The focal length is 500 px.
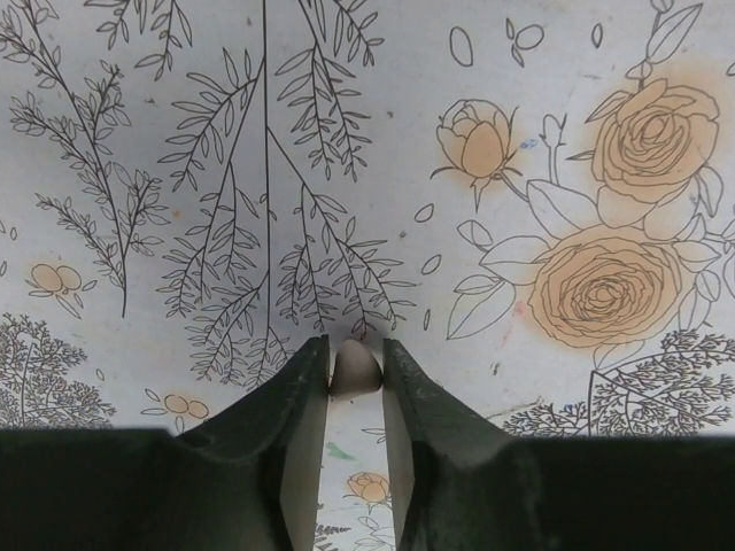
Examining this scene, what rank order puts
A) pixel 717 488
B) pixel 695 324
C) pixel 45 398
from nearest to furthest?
pixel 717 488 → pixel 695 324 → pixel 45 398

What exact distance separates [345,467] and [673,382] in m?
0.117

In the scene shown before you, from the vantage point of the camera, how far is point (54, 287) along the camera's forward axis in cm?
15.3

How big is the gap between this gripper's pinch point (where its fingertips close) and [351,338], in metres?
0.004

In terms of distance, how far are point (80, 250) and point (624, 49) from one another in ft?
0.490

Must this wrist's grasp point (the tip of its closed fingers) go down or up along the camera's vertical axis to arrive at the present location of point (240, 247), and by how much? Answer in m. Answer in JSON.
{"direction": "up", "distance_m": 0.028}

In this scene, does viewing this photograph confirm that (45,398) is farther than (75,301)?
Yes

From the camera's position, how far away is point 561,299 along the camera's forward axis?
0.450 ft

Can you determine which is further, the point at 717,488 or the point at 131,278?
the point at 131,278

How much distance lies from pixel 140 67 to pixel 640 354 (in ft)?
0.505

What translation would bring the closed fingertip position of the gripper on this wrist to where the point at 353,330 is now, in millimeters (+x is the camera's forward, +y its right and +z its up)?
(1, 0, 4)

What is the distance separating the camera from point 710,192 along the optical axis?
117 mm

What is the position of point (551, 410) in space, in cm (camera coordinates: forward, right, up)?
(16.1, 6.0, -4.4)

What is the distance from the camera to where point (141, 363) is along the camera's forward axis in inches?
6.63

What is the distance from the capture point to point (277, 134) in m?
0.120

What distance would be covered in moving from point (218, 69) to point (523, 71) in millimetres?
68

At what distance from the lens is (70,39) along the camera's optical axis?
0.112 m

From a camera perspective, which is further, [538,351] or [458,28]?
[538,351]

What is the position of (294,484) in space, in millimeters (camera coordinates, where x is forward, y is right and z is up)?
(74, -11, -32)

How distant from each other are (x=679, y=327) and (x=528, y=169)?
0.218 ft

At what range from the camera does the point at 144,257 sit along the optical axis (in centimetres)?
14.3

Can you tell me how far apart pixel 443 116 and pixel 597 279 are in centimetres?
6.1

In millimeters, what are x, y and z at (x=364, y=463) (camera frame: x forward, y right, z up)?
(186, -1, -71)

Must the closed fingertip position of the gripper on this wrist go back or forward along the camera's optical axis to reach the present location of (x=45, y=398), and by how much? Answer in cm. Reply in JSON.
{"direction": "forward", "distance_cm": 3.5}

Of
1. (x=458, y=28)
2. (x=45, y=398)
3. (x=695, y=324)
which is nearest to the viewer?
(x=458, y=28)

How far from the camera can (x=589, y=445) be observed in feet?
0.109

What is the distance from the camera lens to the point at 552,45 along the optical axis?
0.338 ft
